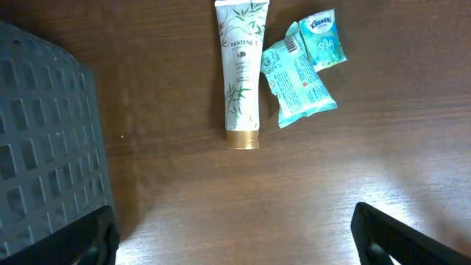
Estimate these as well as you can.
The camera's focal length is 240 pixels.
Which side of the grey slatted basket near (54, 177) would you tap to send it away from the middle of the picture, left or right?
right
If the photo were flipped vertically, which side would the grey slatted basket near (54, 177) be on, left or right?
left
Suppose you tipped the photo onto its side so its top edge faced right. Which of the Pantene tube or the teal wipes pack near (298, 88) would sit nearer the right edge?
the Pantene tube
